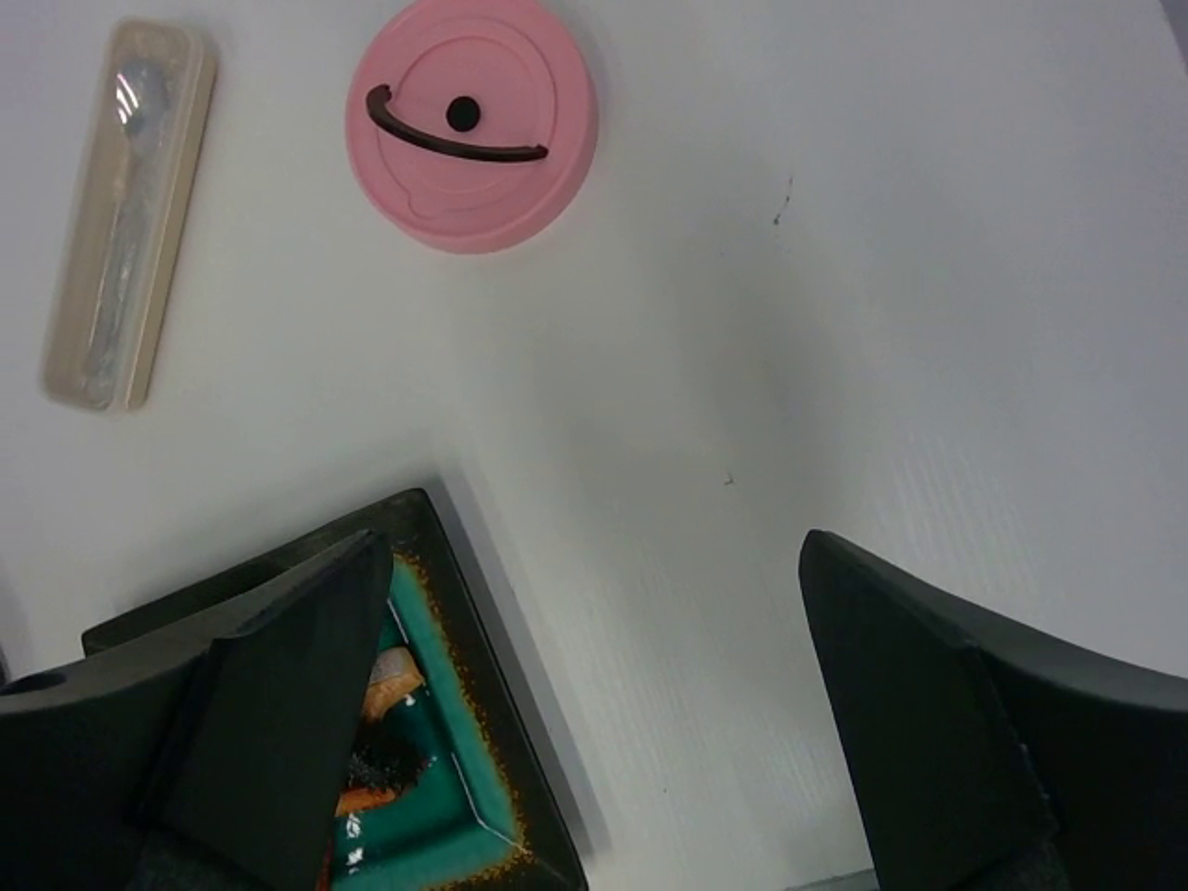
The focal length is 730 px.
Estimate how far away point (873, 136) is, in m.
0.323
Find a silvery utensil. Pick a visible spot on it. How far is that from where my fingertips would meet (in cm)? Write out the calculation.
Where the fingertips would meet: pixel (593, 548), depth ≈ 14.9 cm
Silvery utensil: pixel (129, 180), depth ≈ 37.6 cm
Forward = object depth - fingertip depth = 37.6 - 14.9 = 22.7 cm
Right of the fingertips ≈ -24.6 cm
Down from the fingertips ≈ -16.2 cm
Distance = sqrt(forward^2 + right^2 + down^2) = sqrt(22.7^2 + (-24.6)^2 + (-16.2)^2) = 37.2 cm
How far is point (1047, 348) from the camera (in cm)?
31.0
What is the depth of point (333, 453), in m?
0.371
